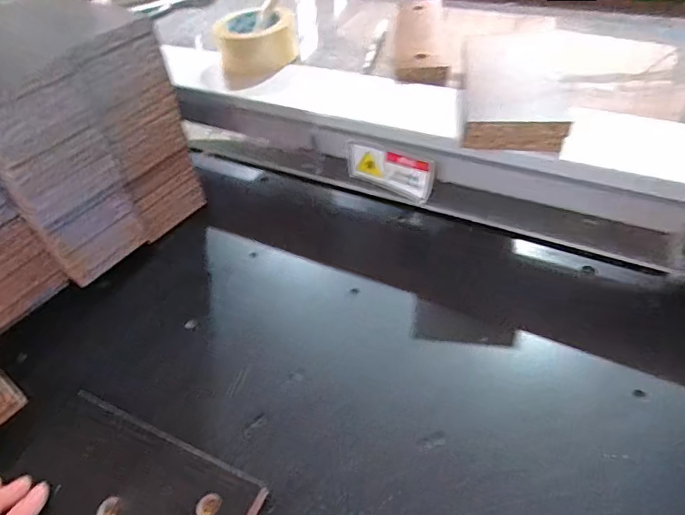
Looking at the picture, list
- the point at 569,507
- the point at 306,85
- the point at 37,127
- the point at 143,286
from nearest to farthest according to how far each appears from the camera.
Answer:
1. the point at 569,507
2. the point at 37,127
3. the point at 143,286
4. the point at 306,85

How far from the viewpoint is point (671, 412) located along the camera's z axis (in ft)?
1.213

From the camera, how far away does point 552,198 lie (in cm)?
46.5

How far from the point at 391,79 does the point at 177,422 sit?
44.5cm

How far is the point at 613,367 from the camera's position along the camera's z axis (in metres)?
0.404

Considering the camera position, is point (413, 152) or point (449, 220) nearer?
point (413, 152)

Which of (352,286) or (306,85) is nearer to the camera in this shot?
(352,286)

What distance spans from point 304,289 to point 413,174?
167 millimetres

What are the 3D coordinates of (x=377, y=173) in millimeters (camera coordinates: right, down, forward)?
(40, -94, 531)

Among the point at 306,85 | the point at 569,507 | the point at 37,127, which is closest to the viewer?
the point at 569,507

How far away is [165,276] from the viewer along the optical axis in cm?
52.7

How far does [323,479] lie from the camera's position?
14.21 inches

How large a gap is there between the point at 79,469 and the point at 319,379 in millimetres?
202

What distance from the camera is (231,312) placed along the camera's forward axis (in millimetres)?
483

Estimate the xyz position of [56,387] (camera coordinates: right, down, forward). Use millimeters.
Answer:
(-266, 121, 438)

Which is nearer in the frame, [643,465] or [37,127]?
[643,465]

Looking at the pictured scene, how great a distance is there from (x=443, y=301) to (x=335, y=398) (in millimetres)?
205

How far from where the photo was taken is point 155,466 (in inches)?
14.57

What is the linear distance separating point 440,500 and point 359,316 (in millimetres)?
179

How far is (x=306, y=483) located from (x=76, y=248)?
1.081ft

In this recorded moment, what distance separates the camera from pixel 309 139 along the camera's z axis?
560 millimetres

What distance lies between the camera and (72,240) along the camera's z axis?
47.7cm

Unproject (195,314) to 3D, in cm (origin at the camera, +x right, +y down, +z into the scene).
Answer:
(-15.0, 5.8, 48.3)
